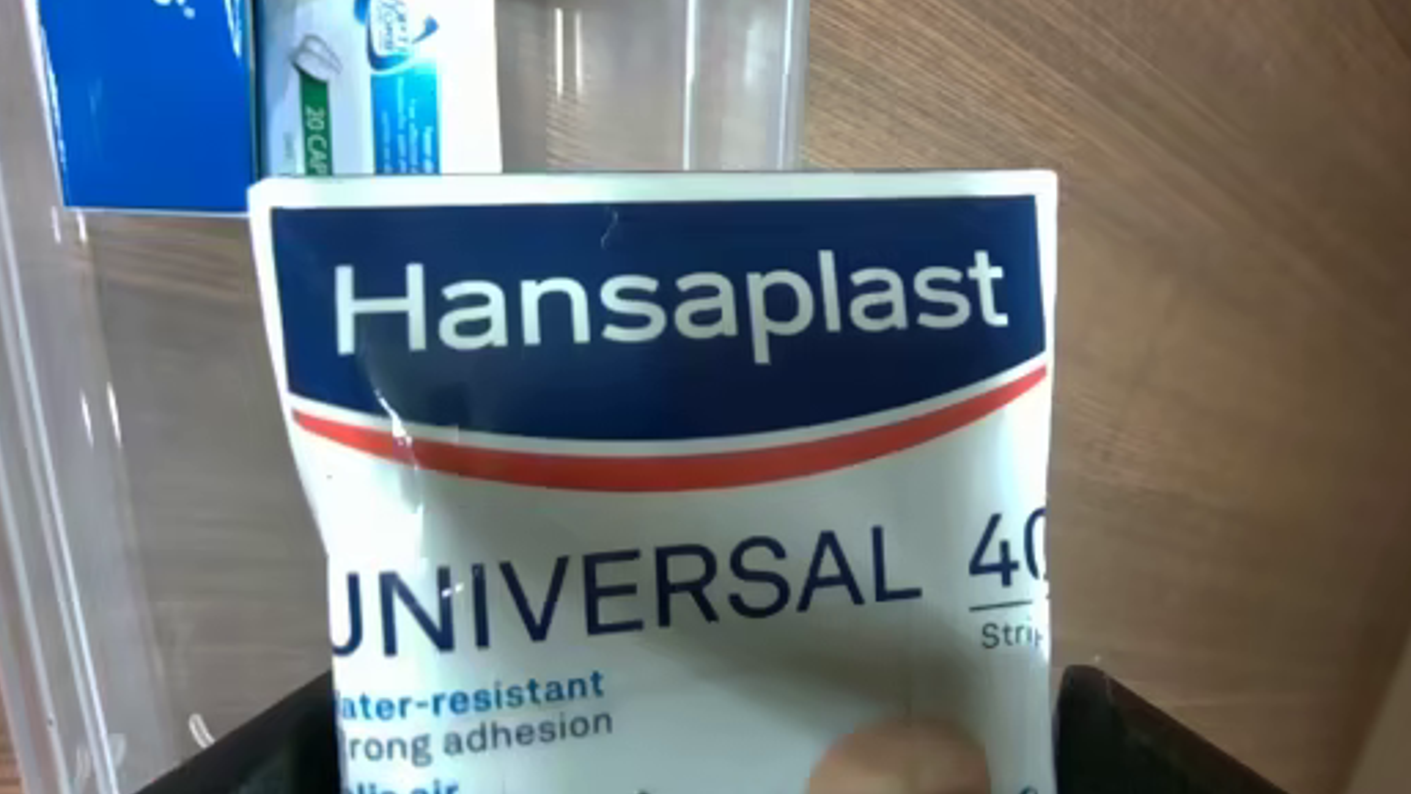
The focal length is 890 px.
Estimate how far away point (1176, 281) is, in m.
0.412
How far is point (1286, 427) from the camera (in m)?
0.503
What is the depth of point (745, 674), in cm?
7.5
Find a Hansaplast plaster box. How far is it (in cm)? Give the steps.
Position in the image: (665, 531)
Endpoints: (322, 534), (1047, 528)
Apparent size = √((1047 - 322)² + (534 - 528)²) = 725 px
Real size ≈ 6.2 cm
Distance from the camera = focal length · real size / apparent size = 890 · 6.2 / 725 = 7.6 cm
